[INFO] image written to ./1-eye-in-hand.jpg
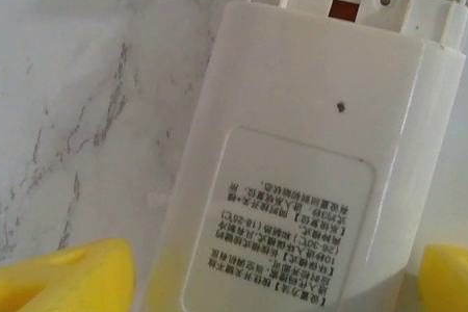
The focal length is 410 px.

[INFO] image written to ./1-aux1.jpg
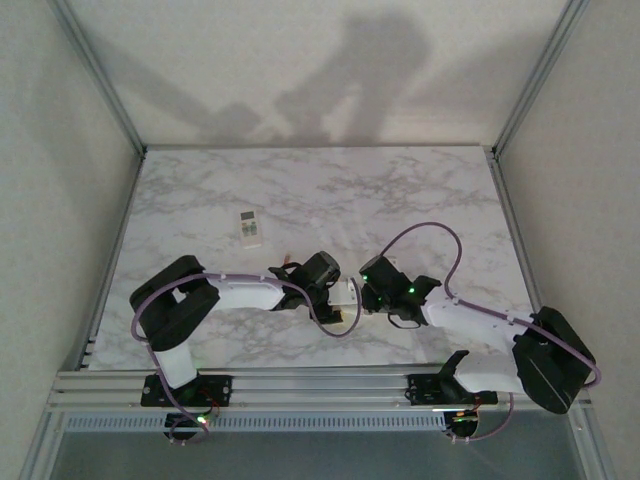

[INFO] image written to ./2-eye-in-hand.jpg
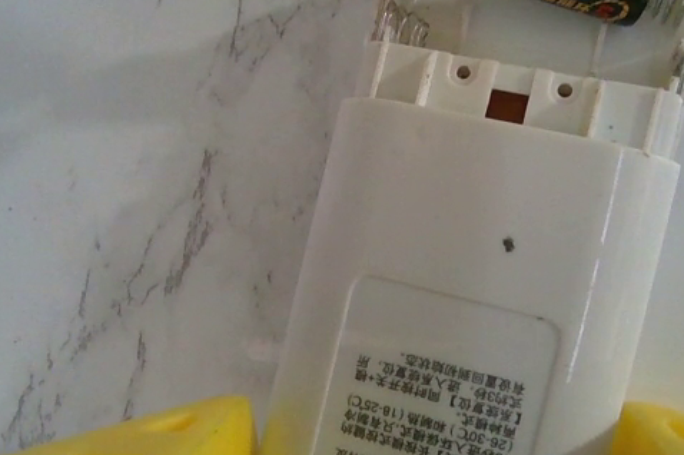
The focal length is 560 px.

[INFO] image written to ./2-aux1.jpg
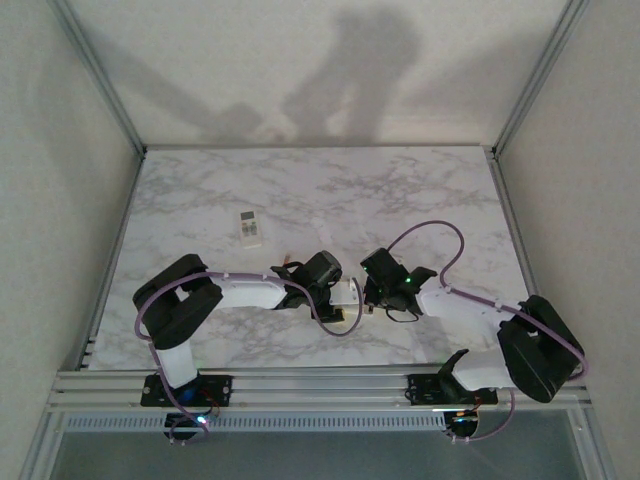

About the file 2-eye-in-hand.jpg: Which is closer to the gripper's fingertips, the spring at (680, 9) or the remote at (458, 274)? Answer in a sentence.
Comparing the spring at (680, 9) with the remote at (458, 274), the fingertips are nearer to the remote.

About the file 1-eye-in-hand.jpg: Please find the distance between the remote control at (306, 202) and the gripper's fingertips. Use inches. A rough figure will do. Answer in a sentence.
The Euclidean distance from the gripper fingertips to the remote control at (306, 202) is 1 in.

